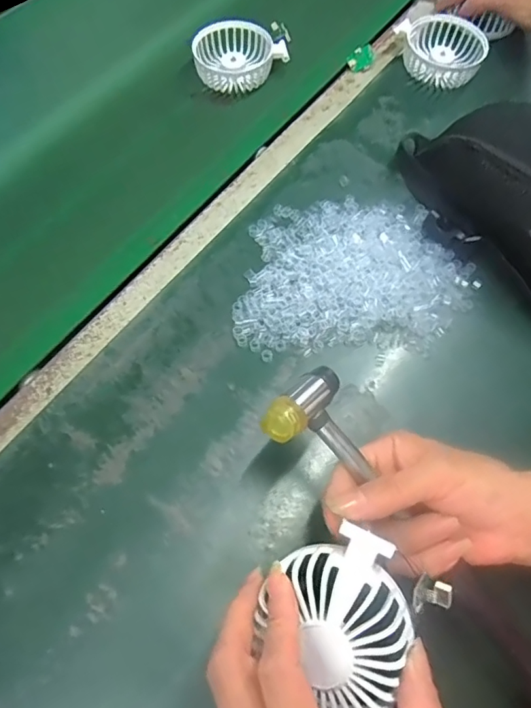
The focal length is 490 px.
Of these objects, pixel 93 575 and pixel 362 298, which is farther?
pixel 362 298

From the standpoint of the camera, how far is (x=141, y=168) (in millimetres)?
495

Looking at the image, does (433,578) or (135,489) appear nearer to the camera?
(433,578)

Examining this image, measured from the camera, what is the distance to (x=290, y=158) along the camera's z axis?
50.6cm

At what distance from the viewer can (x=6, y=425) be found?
1.252ft

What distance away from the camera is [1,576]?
0.333 m

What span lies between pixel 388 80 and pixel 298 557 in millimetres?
525

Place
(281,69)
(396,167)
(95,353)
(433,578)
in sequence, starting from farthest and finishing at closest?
(281,69) → (396,167) → (95,353) → (433,578)

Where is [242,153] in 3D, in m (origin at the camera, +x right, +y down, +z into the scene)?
(-0.024, -0.209, 0.514)

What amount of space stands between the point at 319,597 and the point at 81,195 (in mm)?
416

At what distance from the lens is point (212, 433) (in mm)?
382

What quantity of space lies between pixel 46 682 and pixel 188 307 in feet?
0.925

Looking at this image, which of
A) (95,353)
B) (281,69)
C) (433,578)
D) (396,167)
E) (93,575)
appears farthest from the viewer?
(281,69)

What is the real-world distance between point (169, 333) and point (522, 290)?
0.304 metres

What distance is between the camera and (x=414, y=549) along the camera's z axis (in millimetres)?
282

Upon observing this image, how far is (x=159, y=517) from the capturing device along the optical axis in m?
0.353

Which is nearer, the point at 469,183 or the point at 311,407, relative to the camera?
the point at 311,407

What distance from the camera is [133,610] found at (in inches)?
12.88

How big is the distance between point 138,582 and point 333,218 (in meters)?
0.343

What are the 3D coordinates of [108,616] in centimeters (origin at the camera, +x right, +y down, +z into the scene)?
(-10.3, 17.3, 32.6)

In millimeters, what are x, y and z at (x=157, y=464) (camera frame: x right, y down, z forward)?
(-81, 83, 370)

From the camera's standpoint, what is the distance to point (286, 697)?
0.218 metres

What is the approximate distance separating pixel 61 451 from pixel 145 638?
14.3 cm
